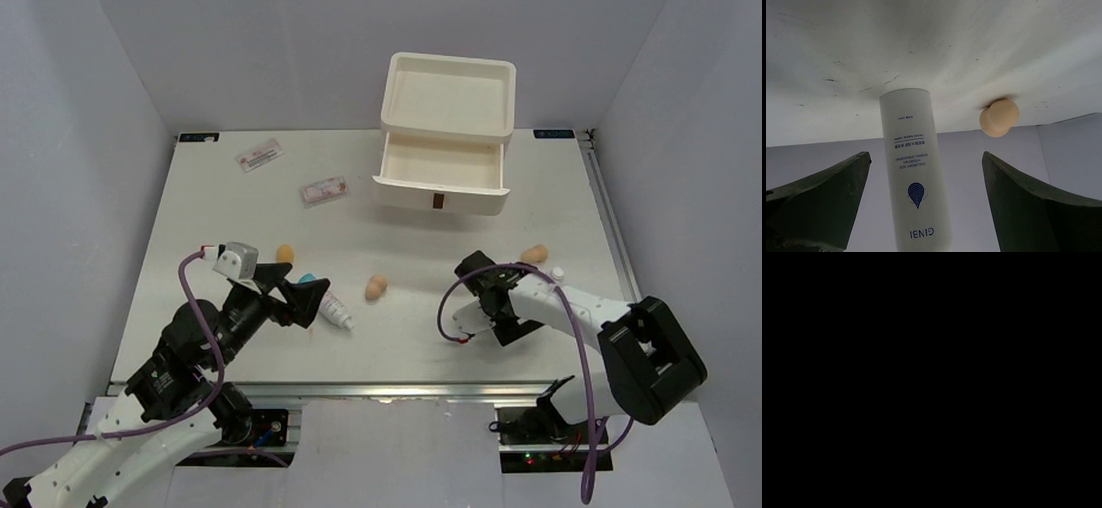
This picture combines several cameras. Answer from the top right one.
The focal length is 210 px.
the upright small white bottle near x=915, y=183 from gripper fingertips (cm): 2.4
